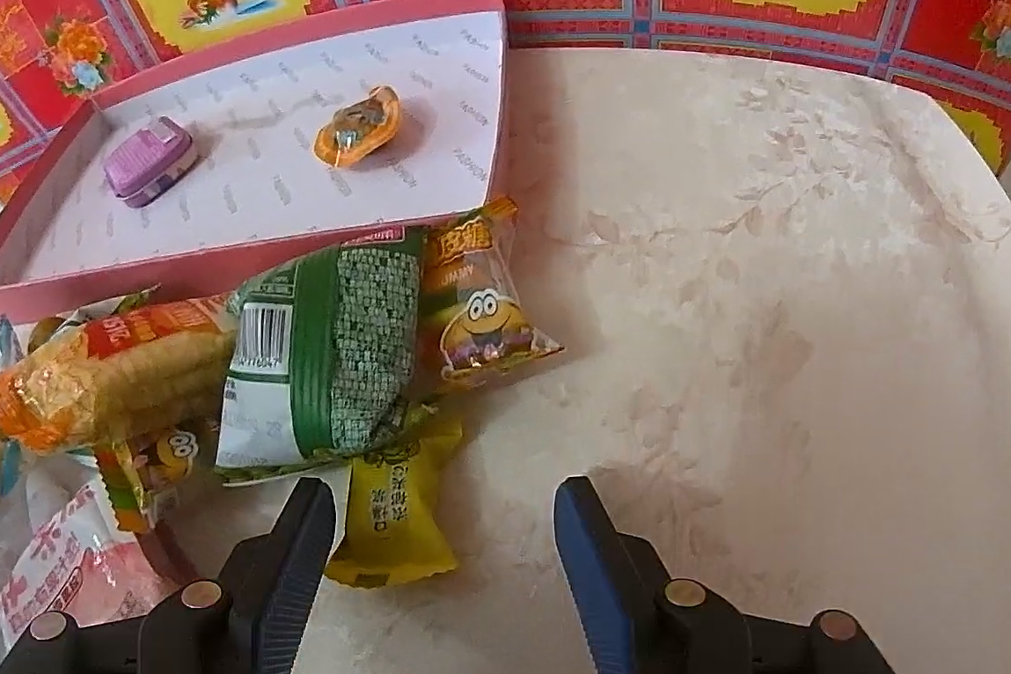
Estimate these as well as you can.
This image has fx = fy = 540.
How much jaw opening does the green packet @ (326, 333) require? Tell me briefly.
The estimated width of the green packet @ (326, 333) is 3.8cm.
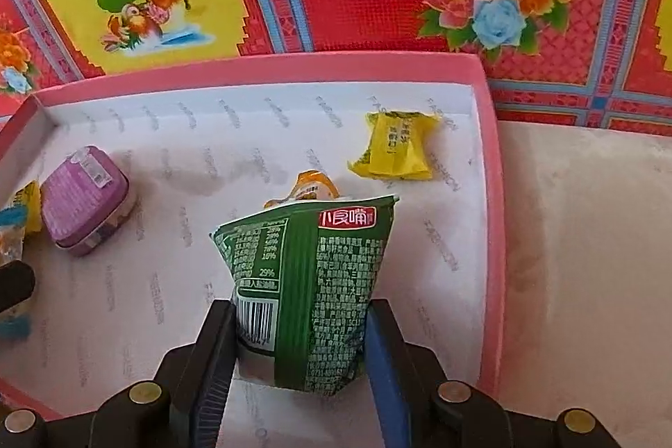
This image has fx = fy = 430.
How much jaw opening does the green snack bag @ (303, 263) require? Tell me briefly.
The estimated width of the green snack bag @ (303, 263) is 3.8cm.
